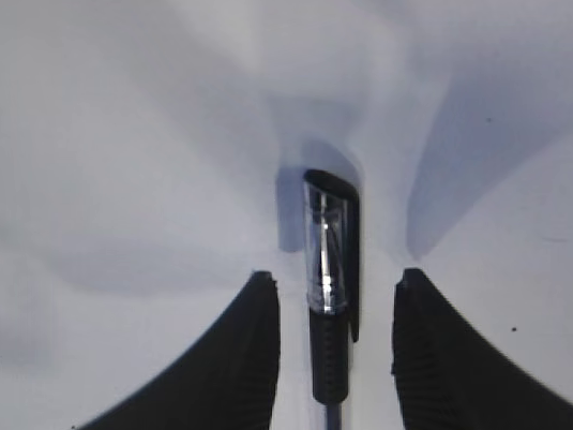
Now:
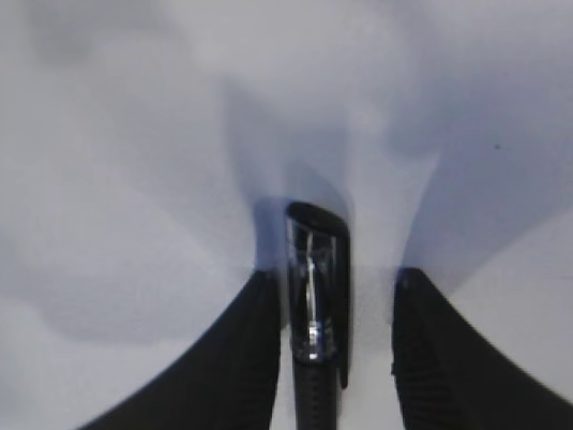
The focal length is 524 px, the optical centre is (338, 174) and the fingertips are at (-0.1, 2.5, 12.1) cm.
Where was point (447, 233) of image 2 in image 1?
[443, 200]
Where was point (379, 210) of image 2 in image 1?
[385, 178]
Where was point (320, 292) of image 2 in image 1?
[333, 250]
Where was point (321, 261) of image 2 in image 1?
[334, 221]
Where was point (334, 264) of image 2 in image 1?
[346, 225]
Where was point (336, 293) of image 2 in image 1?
[348, 251]
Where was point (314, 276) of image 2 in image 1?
[327, 236]
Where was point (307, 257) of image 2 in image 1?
[321, 218]
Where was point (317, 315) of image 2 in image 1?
[330, 271]
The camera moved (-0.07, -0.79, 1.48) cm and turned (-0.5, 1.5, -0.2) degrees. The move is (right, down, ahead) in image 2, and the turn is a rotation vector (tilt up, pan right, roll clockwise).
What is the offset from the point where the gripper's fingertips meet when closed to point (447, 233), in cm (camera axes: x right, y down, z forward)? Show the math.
Match in image 1: (443, 200)
Lens distortion: small
With the camera's turn undone = (443, 200) rotated by (0.5, -1.5, 0.2) degrees = (429, 196)
Parallax in y = 196 - 233 = -37 px
Pixels from centre = 196 - 174 = 22 px
Depth = (focal length · move down - pixels from centre · move ahead) / parallax = (524 · (-0.79) - 22 · 1.48) / (-37) = (-413.96 - 32.56) / (-37) = -446.52 / (-37) = 12.1 cm
Right of the camera = (x - centre x) · depth / focal length = (447 - 338) · 12.1 / 524 = 2.5 cm
Down from the camera = (y - centre y) · depth / focal length = (233 - 174) · 12.1 / 524 = 1.4 cm
From the fingertips = (right, down, depth) - fingertips = (2.5, 1.4, 12.1) - (-0.1, 2.5, 12.1) = (2.6, -1.1, 0.0) cm
Between the fingers? maybe
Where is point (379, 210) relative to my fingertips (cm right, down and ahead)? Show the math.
Match in image 1: (385, 178)
Lens distortion: small
With the camera's turn undone = (385, 178) rotated by (0.5, -1.5, 0.2) degrees = (371, 174)
Parallax in y = 174 - 210 = -36 px
Pixels from centre = 174 - 174 = 0 px
Depth = (focal length · move down - pixels from centre · move ahead) / parallax = (524 · (-0.79) - 0 · 1.48) / (-36) = (-413.96 - 0) / (-36) = -413.96 / (-36) = 11.5 cm
Right of the camera = (x - centre x) · depth / focal length = (379 - 338) · 11.5 / 524 = 0.9 cm
Down from the camera = (y - centre y) · depth / focal length = (210 - 174) · 11.5 / 524 = 0.8 cm
From the fingertips = (right, down, depth) - fingertips = (0.9, 0.8, 11.5) - (-0.1, 2.5, 12.1) = (1.0, -1.7, -0.6) cm
Between the fingers? no
